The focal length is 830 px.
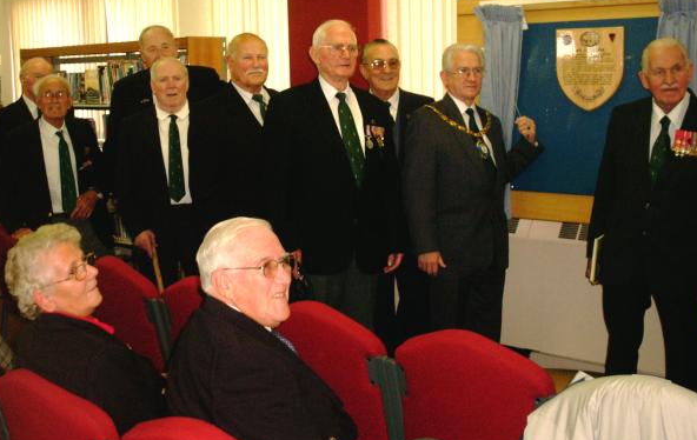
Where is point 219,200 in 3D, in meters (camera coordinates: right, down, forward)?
(-0.66, -0.10, 4.28)

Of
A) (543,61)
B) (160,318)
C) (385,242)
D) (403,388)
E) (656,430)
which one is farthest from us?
(543,61)

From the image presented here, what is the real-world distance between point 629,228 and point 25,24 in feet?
30.7

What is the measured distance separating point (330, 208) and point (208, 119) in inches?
40.9

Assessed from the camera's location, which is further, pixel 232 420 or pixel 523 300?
pixel 523 300

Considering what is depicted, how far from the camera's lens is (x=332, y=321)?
2420mm

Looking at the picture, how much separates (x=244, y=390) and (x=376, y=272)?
1.92 m

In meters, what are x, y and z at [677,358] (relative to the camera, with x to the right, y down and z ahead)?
(1.38, 0.58, 3.49)

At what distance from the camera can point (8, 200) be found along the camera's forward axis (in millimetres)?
4995

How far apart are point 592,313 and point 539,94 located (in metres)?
1.21

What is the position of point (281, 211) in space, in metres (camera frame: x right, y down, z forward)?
(-0.29, -0.04, 3.58)

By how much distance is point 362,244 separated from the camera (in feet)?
12.1

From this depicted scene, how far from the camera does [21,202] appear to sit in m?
4.96

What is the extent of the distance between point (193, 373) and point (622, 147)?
2.26 metres

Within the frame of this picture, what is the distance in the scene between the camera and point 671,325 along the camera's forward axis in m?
3.48

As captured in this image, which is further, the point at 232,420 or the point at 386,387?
the point at 386,387

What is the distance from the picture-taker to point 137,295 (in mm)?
3216

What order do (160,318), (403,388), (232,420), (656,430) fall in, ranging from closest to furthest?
(656,430) < (232,420) < (403,388) < (160,318)

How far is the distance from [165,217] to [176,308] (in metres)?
1.34

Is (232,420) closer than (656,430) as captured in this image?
No

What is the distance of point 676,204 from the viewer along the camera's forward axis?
11.0ft

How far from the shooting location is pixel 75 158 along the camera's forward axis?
5.11 meters

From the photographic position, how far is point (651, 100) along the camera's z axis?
3.49 meters
